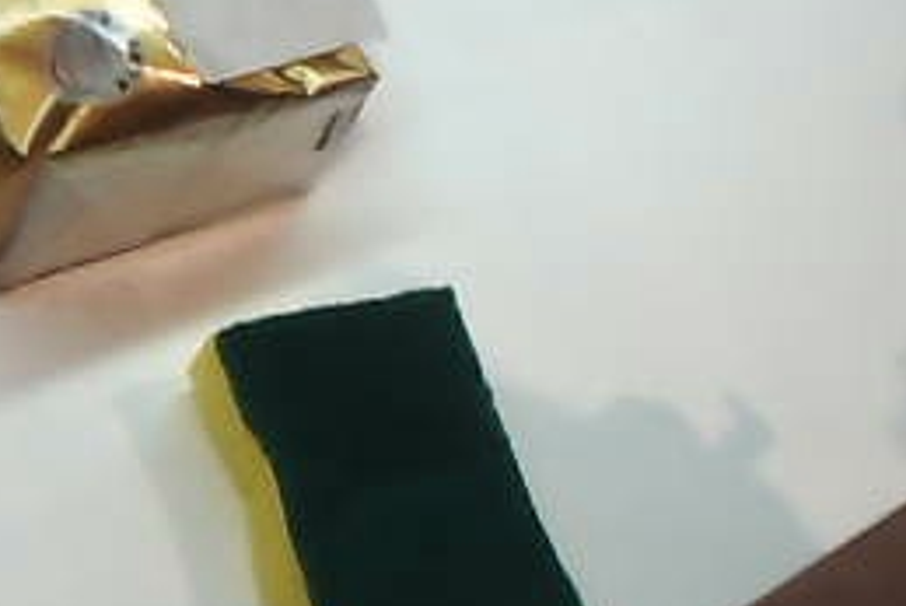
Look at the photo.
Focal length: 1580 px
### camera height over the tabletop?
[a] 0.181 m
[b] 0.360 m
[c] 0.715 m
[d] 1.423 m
b

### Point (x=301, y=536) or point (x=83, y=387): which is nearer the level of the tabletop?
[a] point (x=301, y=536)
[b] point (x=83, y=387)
b

